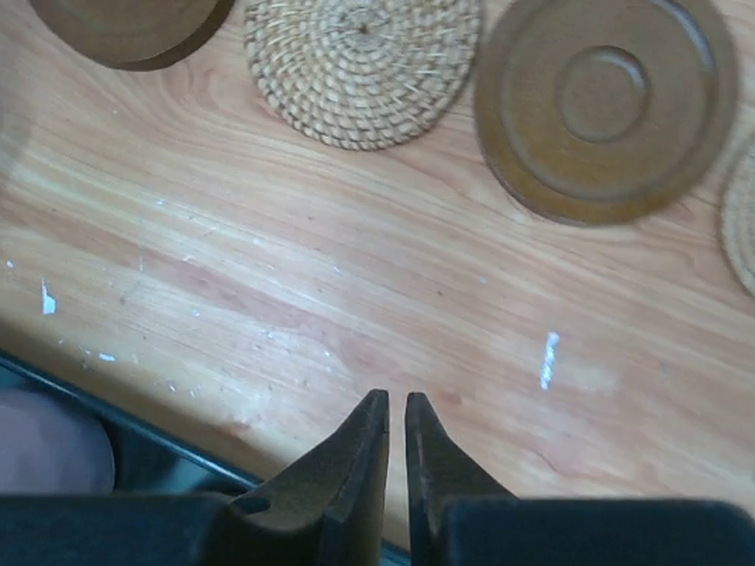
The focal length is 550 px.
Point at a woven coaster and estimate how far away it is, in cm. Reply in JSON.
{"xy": [362, 73], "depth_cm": 24.5}
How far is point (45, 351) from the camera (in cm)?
28.0
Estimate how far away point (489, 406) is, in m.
0.26
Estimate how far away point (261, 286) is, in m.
0.26
